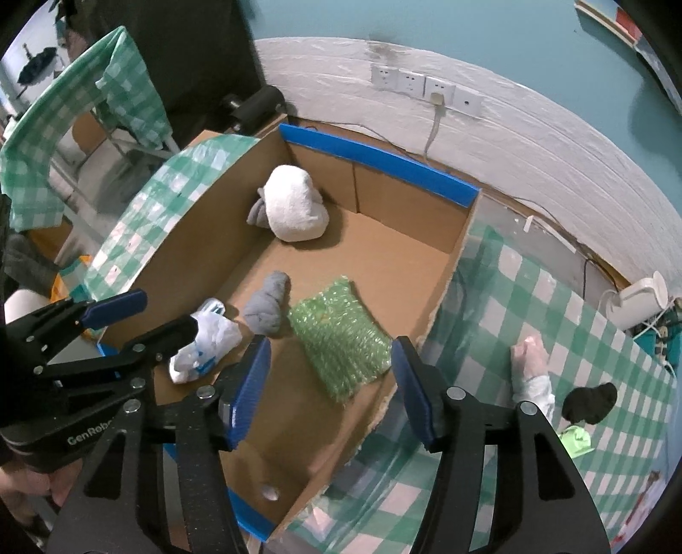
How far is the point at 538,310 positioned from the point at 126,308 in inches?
15.89

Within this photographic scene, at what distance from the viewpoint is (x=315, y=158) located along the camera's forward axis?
0.914 ft

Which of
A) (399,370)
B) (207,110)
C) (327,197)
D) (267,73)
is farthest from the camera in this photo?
(267,73)

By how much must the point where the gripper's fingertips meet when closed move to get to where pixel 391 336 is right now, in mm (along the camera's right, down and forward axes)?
(62, 24, 128)

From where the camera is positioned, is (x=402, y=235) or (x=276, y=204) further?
(x=402, y=235)

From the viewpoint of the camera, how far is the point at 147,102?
0.433 metres

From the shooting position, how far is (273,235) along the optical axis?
1.081ft

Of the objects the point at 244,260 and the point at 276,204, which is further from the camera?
the point at 244,260

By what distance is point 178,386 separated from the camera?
0.244 meters

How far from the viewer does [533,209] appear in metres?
0.663

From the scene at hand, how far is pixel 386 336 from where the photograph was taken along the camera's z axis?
9.83 inches

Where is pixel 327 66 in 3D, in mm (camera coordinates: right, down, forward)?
(-6, -706, 681)

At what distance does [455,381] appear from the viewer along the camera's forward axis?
0.706 ft

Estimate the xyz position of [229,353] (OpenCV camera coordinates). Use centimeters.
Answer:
(-11.0, 8.6, 26.8)

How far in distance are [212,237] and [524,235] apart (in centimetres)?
87.0

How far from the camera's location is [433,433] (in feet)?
0.205

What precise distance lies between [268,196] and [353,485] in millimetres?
296

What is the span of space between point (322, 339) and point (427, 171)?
184mm

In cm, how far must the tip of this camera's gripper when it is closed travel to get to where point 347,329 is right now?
12.6

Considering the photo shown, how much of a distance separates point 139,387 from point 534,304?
1.158ft

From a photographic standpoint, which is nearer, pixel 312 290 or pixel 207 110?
pixel 312 290

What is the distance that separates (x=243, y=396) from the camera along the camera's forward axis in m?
0.078

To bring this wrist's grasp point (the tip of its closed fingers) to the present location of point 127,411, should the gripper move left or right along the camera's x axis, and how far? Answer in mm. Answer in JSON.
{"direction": "left", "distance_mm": 65}

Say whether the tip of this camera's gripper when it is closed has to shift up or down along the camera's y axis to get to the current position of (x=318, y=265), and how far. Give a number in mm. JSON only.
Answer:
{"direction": "up", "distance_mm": 49}

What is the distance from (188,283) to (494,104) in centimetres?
79.2

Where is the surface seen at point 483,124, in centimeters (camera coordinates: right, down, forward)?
(44.0, -43.3, 56.5)

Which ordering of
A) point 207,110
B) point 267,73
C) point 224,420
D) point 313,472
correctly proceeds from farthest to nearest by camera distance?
point 267,73 → point 207,110 → point 313,472 → point 224,420
